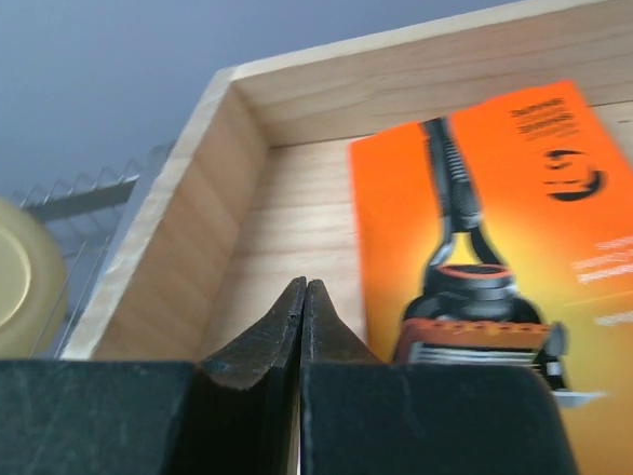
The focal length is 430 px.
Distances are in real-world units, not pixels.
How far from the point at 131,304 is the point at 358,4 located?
0.276 metres

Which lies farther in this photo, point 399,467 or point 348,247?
point 348,247

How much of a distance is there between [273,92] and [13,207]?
1.062ft

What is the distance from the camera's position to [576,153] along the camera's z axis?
0.155 m

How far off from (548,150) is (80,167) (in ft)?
1.661

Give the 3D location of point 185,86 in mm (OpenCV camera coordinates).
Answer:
(-124, -143, 402)

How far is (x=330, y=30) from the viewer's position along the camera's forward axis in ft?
1.109

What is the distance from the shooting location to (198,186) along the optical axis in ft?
0.647

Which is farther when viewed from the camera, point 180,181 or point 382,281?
point 180,181

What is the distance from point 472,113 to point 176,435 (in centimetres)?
18.8

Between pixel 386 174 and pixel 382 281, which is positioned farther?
pixel 386 174

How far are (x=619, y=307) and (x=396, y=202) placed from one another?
0.084 metres

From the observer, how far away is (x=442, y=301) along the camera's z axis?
0.461 feet

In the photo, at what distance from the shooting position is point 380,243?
164 millimetres

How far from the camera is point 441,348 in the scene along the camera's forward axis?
13.0 cm

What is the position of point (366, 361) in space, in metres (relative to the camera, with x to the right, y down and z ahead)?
(0.010, 0.024, 0.081)

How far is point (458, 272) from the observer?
145 millimetres

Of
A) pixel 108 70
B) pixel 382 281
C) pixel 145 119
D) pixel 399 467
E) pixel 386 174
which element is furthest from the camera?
pixel 145 119

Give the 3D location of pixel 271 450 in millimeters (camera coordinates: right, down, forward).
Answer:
(-6, 30, 60)

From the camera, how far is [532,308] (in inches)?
5.07

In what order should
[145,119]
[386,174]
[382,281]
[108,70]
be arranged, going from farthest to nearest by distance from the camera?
[145,119]
[108,70]
[386,174]
[382,281]

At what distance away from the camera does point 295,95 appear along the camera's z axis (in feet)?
0.733

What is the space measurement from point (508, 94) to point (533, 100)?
12mm
